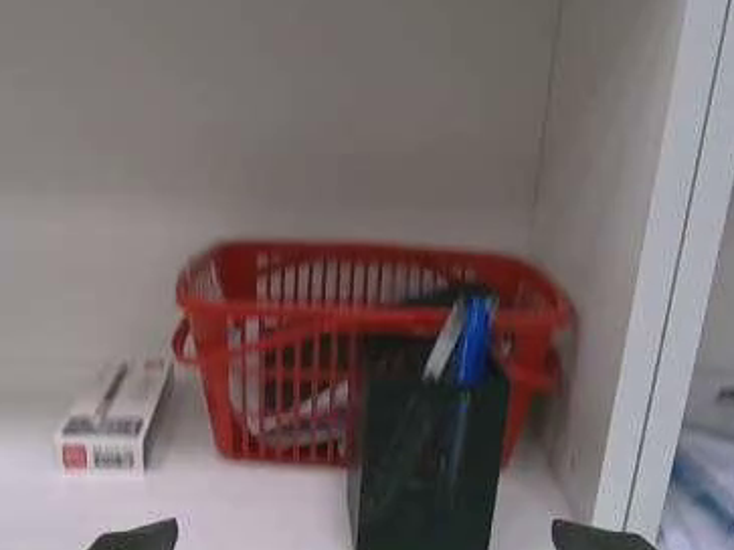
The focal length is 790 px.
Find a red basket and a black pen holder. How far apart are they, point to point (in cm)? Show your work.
Red basket: pixel (278, 312), depth ≈ 46.3 cm
Black pen holder: pixel (429, 437), depth ≈ 40.0 cm
Gap across the image ≈ 10.4 cm
Depth gap = 46.3 - 40.0 = 6.3 cm
Distance = √(gap across the image² + depth gap²) = √(10.4² + 6.3²) = 12.2 cm
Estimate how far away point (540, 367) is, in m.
0.490
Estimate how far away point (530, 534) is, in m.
0.460
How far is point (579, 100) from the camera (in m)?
0.514
